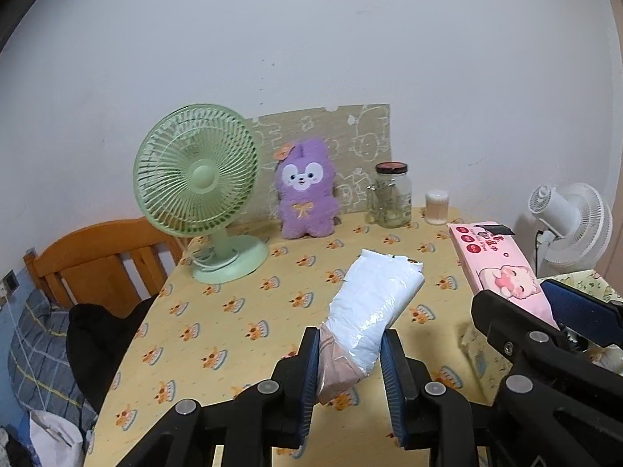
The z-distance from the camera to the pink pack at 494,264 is thirteen centimetres.
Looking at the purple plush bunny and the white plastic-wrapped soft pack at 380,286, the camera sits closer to the white plastic-wrapped soft pack.
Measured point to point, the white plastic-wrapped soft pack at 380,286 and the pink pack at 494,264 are seven centimetres apart.
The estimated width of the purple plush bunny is twelve centimetres.
